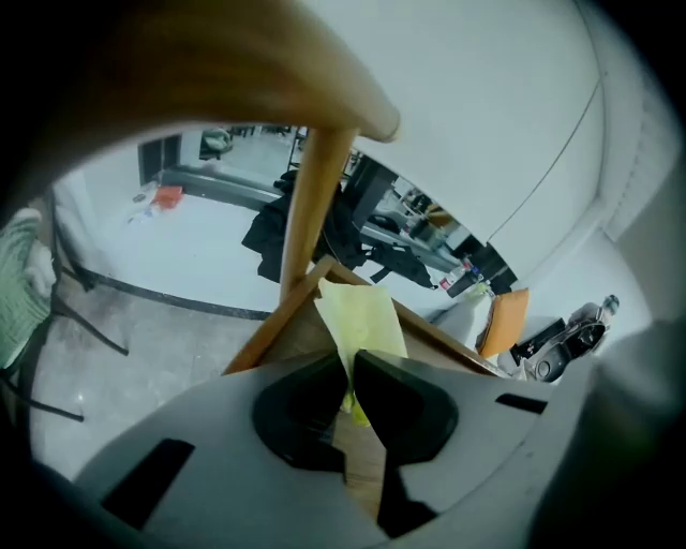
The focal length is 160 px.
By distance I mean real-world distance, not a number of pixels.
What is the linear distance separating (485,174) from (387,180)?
1.469 feet

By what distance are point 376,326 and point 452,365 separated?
0.357 ft

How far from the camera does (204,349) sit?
1.639 feet

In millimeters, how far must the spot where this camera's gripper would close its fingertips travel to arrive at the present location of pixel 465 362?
138

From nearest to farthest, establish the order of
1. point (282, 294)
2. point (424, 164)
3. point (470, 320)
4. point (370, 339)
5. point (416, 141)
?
point (370, 339) < point (282, 294) < point (416, 141) < point (424, 164) < point (470, 320)

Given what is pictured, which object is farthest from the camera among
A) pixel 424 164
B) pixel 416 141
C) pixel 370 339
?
pixel 424 164

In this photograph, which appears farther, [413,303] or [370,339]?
[413,303]

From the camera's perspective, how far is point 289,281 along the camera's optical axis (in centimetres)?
12.1

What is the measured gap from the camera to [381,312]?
0.386ft

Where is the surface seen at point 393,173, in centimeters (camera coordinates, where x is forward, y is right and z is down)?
(52.4, 17.6, -36.2)

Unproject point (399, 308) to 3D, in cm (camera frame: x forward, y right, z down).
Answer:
(14.1, 4.9, 3.3)

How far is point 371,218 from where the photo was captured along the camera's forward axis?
963mm

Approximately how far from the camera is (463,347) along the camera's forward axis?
0.470 ft

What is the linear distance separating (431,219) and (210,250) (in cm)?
166.9

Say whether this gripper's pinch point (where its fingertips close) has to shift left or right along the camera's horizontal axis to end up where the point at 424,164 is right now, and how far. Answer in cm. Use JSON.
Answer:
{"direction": "right", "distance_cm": 26.4}

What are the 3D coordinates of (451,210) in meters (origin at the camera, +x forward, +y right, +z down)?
(0.624, 0.475, -0.277)

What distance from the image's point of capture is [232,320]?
0.62 meters

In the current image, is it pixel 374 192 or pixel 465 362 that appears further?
pixel 374 192

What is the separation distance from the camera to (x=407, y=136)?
392 millimetres

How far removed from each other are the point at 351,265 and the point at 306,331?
509 mm

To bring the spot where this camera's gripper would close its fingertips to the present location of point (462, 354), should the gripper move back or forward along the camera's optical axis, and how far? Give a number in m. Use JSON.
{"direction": "forward", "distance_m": 0.030}

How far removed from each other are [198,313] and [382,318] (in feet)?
2.66

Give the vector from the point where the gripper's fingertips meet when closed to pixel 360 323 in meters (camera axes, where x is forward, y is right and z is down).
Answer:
(0.001, 0.003, -0.018)

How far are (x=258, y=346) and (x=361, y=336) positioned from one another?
6.8 centimetres

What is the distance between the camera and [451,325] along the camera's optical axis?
0.79 meters

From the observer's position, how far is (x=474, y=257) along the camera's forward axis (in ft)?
5.16

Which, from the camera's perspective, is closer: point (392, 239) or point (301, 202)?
point (301, 202)
